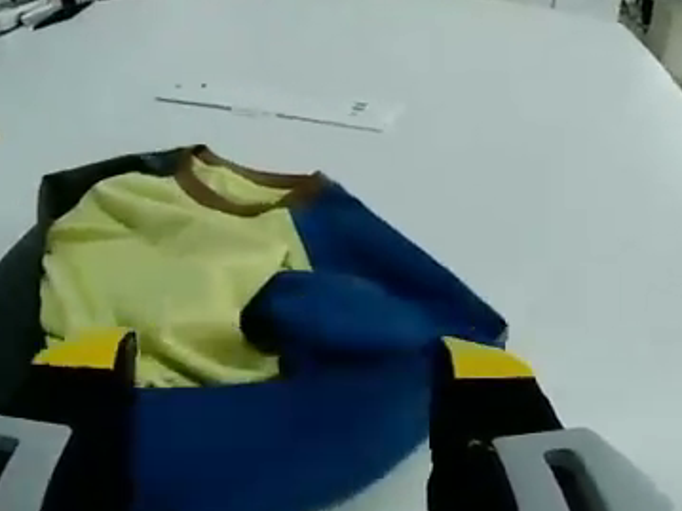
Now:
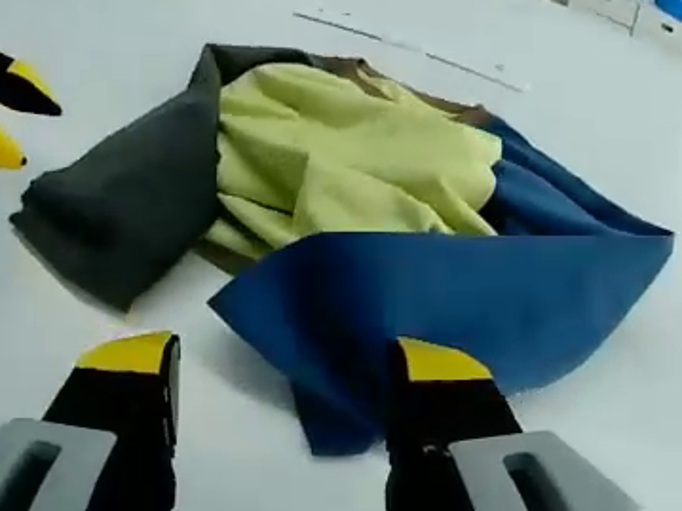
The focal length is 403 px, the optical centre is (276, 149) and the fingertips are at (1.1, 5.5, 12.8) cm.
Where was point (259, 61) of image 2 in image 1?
[94, 180]
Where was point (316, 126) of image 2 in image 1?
[136, 242]
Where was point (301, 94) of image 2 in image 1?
[126, 209]
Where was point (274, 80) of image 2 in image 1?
[108, 197]
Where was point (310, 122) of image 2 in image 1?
[134, 238]
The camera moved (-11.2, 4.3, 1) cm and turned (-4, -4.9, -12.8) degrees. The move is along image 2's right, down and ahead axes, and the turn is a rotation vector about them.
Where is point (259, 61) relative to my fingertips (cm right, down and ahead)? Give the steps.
Match in image 1: (94, 180)
Lens distortion: too large to triangulate
Depth by eye ≈ 32.2 cm
Right of the camera ≈ -1.4 cm
Down from the camera ≈ -7.2 cm
From the fingertips = (right, down, depth) - fingertips = (-1.4, -7.2, 32.2) - (1.1, 5.5, 12.8) = (-2.5, -12.7, 19.4) cm
Would closing now pinch that exact spot? no
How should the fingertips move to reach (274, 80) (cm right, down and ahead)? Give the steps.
Match in image 1: (108, 197)
Lens distortion: too large to triangulate
Depth by eye ≈ 28.2 cm
Right of the camera = (x - centre x) × depth / focal length = (274 - 276) × 28.2 / 403 = -0.1 cm
Down from the camera = (y - centre y) × depth / focal length = (80 - 149) × 28.2 / 403 = -4.8 cm
From the fingertips = (right, down, depth) - fingertips = (-0.1, -4.8, 28.2) - (1.1, 5.5, 12.8) = (-1.2, -10.3, 15.4) cm
Would closing now pinch that exact spot? no
